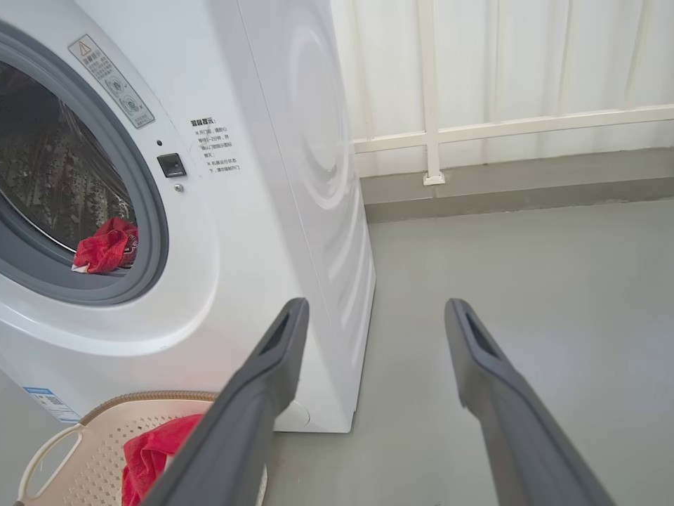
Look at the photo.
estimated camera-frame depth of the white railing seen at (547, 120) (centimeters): 114.0
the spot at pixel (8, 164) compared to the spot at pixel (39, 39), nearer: spot at pixel (39, 39)
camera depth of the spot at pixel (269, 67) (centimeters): 35.9
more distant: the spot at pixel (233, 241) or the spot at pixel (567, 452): spot at pixel (233, 241)
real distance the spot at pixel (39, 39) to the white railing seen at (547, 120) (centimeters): 129.6
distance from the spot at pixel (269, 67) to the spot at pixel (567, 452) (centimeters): 38.9
